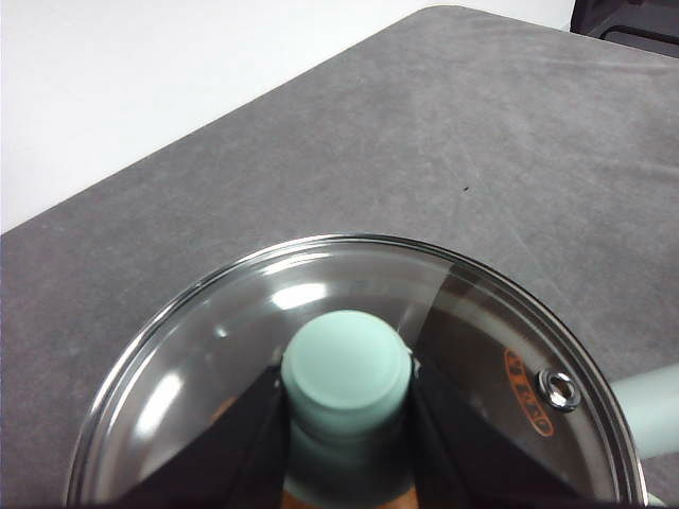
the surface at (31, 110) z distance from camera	41 centimetres.
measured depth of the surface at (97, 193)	46 centimetres.
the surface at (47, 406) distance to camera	31 centimetres.
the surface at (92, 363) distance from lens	33 centimetres.
